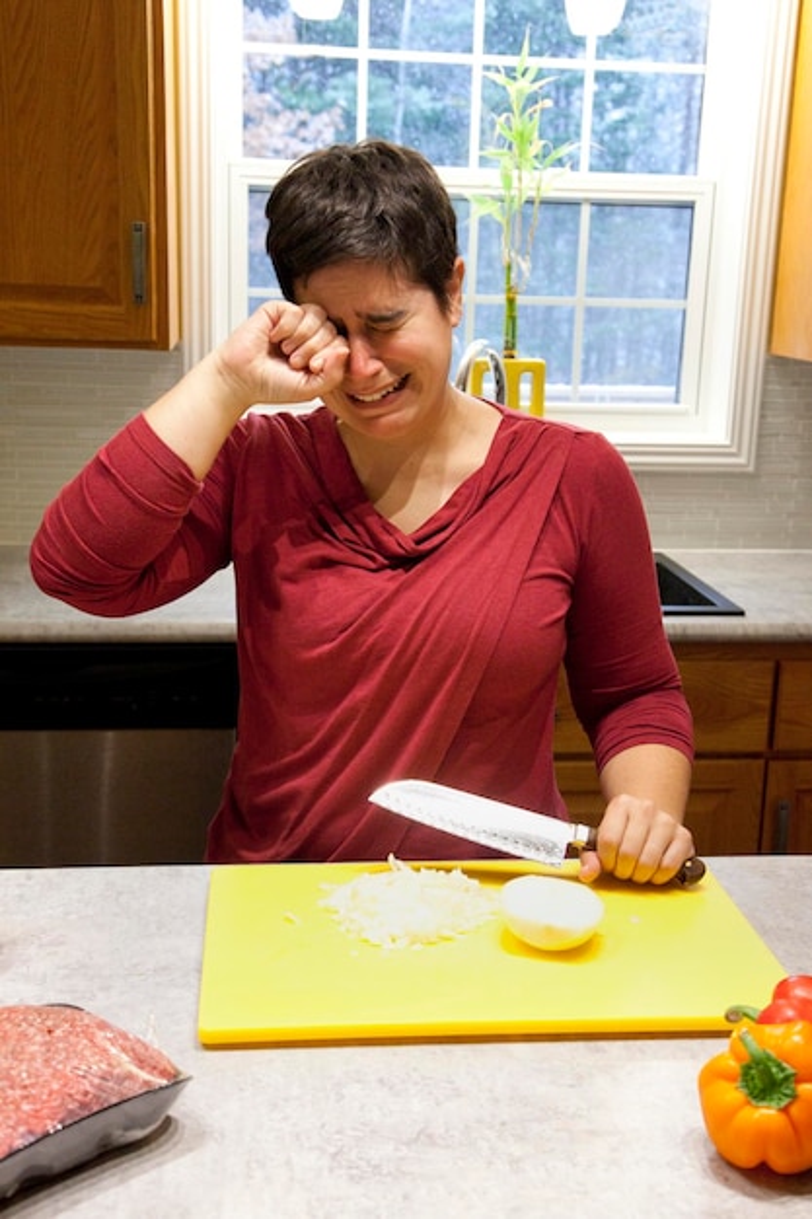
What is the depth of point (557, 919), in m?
1.227
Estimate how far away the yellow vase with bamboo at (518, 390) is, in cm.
296.1
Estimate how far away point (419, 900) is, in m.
1.286
